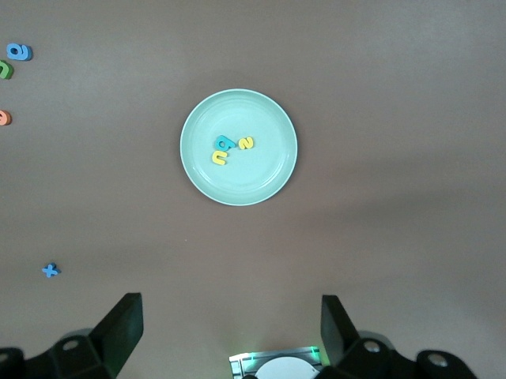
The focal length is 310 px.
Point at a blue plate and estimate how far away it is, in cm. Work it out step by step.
Location: (257, 171)
Edge pixels: (180, 147), (296, 147)
Span in the image = 296 − 180 = 116 px
Actual span ≈ 19.8 cm
Distance = focal length × actual span ÷ span in the image = 310 × 19.8 ÷ 116 = 52.9 cm
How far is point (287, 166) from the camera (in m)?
0.54
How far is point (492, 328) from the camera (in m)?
0.65
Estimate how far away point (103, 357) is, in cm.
11.3
